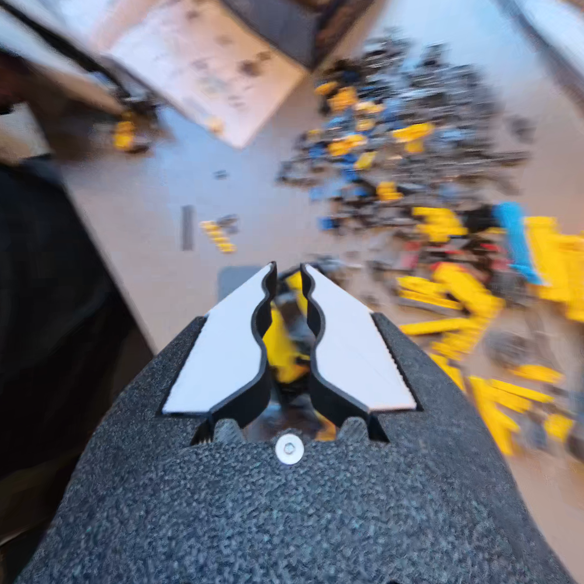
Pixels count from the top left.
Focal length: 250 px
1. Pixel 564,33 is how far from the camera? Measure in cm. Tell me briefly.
The distance between the lens and pixel 564,33 is 31.8 cm.
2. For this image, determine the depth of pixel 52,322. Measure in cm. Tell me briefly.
Relative to the camera, pixel 52,322 sits at a depth of 24.1 cm.
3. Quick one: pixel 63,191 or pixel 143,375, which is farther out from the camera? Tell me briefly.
Between pixel 63,191 and pixel 143,375, the one that lies farther from the camera is pixel 63,191.
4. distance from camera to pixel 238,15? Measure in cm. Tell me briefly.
Pixel 238,15 sits 27.6 cm from the camera.
